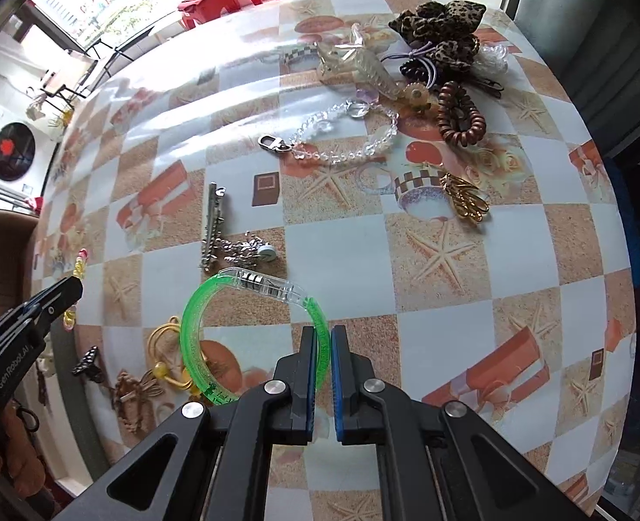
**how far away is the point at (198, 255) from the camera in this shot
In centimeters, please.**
18.5 centimeters

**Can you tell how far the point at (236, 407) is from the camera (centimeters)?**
6.5 centimeters

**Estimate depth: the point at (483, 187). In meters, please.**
0.160 meters

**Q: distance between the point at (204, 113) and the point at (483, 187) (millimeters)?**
250 millimeters

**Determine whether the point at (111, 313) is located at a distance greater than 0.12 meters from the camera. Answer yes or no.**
Yes

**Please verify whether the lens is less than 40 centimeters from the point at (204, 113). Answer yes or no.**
Yes

